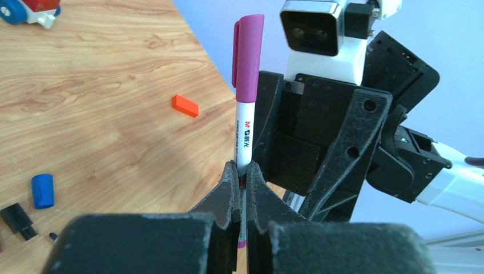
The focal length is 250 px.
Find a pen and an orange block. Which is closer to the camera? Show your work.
Pen: pixel (243, 134), depth ≈ 12.9 cm
Orange block: pixel (185, 105), depth ≈ 44.6 cm
Comparison: 12.9 < 44.6
Answer: pen
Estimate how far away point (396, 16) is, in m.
0.50
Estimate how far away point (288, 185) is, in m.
0.21
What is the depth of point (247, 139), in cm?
13.1
